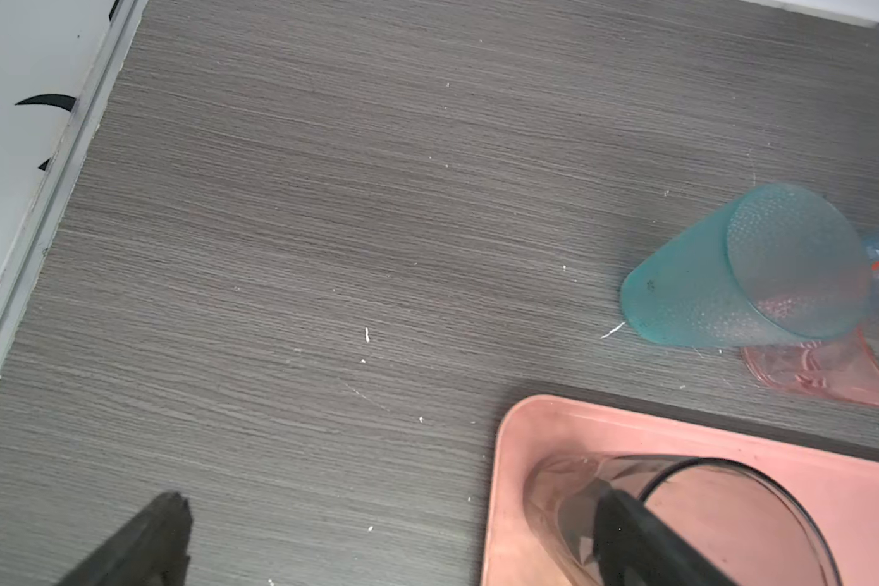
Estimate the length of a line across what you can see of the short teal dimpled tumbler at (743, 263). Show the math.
Actual size ≈ 7.6 cm
Edges: (740, 197), (748, 345)
Size in pixels = √((748 - 740)² + (345 - 197)²) = 148 px
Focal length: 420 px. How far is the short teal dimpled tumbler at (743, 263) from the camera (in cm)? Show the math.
Depth = focal length · actual size / size in pixels = 420 · 7.6 / 148 = 21.6 cm
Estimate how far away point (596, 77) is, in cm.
38.2
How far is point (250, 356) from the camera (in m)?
0.303
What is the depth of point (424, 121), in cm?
36.0
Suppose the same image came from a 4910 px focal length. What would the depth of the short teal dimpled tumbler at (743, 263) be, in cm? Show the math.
Depth = focal length · actual size / size in pixels = 4910 · 7.6 / 148 = 252.1 cm
